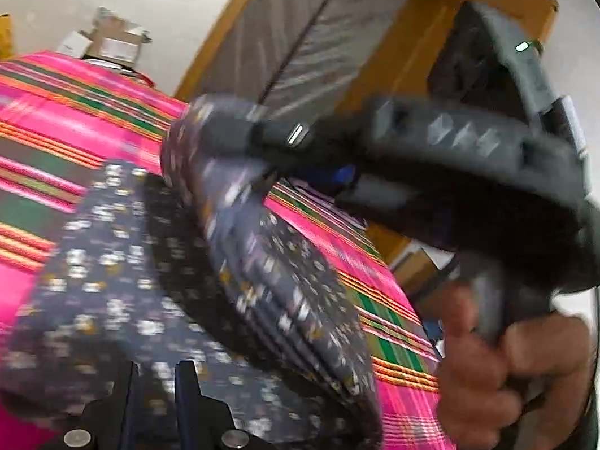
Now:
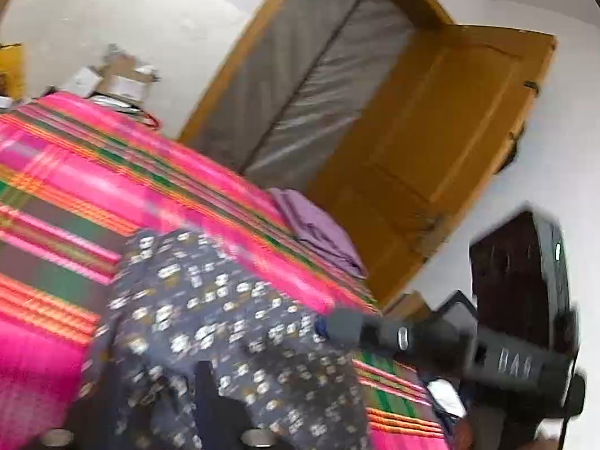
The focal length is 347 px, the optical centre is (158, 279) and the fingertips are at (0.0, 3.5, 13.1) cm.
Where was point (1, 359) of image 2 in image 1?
out of view
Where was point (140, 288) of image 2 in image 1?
[100, 213]
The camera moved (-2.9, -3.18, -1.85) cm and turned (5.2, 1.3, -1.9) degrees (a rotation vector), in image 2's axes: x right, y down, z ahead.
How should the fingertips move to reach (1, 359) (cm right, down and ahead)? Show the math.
Same point in image 1: out of view, so can't triangulate
Depth: about 17.4 cm
Right of the camera: about -8.7 cm
Down from the camera: about 4.4 cm
Offset = (right, down, depth) - fingertips = (-8.7, 4.4, 17.4) - (0.0, 3.5, 13.1) = (-8.7, 0.9, 4.3) cm
Between the fingers? no
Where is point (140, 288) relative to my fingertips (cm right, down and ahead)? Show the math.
Same point in image 1: (100, 213)
Lens distortion: small
Without the rotation = (100, 213) rotated by (-5.2, -1.3, 1.9) degrees = (94, 243)
Shift in x = 94 - 140 = -46 px
Pixels from centre = 94 - 158 = -64 px
Depth = (focal length * move right - pixels from centre * move ahead) / shift = (347 * (-2.9) - (-64) * (-1.85)) / (-46) = (-1006.3 - 118.4) / (-46) = -1124.7 / (-46) = 24.4 cm
Right of the camera = (x - centre x) * depth / focal length = (140 - 158) * 24.4 / 347 = -1.3 cm
Down from the camera = (y - centre y) * depth / focal length = (288 - 279) * 24.4 / 347 = 0.6 cm
Offset = (right, down, depth) - fingertips = (-1.3, 0.6, 24.4) - (0.0, 3.5, 13.1) = (-1.3, -2.9, 11.3) cm
Between the fingers? no
